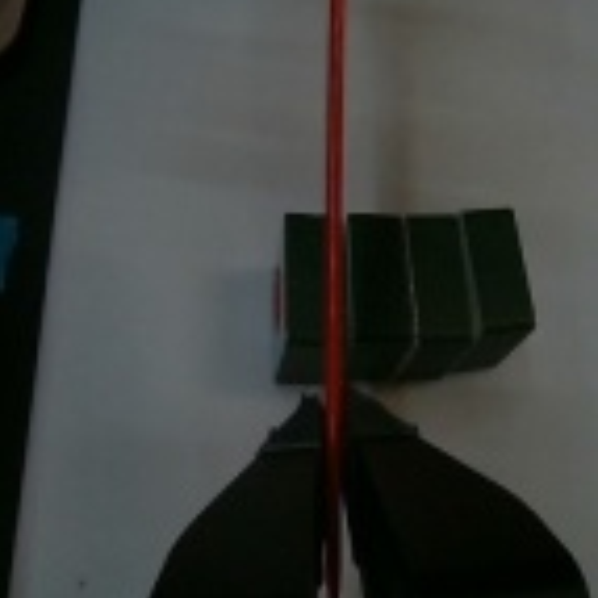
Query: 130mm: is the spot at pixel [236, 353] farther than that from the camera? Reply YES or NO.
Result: YES
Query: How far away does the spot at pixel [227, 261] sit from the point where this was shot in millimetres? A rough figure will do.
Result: 240
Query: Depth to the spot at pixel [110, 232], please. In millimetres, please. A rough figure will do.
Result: 240
